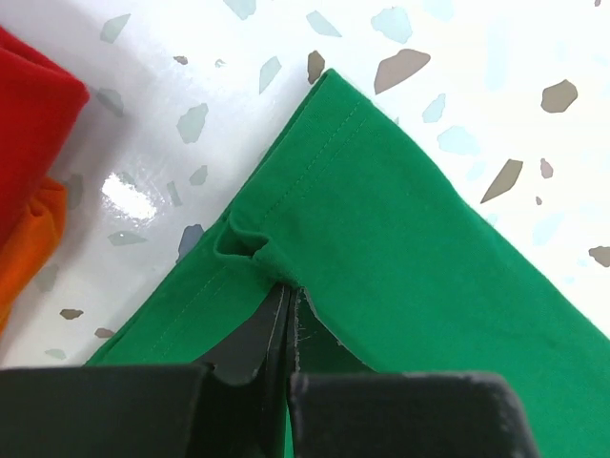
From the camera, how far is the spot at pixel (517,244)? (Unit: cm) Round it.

19

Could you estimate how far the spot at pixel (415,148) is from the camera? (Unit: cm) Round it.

16

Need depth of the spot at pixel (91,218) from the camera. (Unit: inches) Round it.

6

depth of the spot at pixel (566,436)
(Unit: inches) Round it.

9

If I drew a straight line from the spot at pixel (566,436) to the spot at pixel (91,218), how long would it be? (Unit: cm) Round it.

29

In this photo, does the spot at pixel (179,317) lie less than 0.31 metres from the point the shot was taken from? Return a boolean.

True

